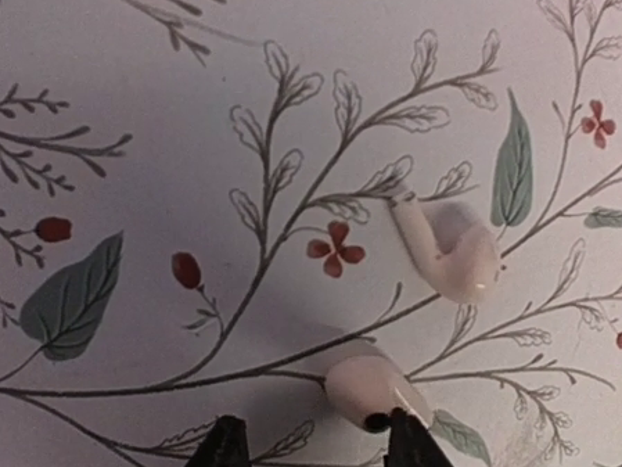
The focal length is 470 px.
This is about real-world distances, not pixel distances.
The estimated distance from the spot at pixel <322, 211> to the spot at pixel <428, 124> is 0.033 meters.
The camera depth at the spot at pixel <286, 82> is 0.100 meters.
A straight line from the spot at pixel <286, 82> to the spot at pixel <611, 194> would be 0.100 meters long.
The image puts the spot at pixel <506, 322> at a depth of 0.116 meters.
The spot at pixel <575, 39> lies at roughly 0.115 meters from the camera.
